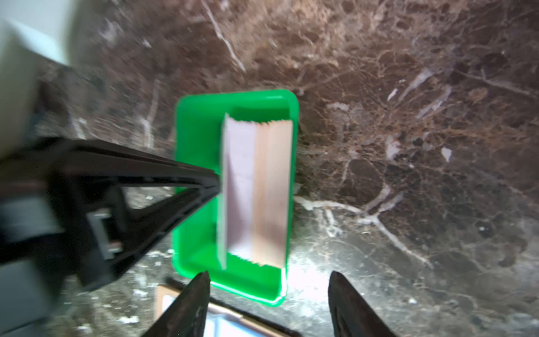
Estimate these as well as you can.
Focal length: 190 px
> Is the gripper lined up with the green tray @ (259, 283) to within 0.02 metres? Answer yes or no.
no
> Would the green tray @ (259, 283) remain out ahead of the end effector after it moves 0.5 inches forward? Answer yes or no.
yes
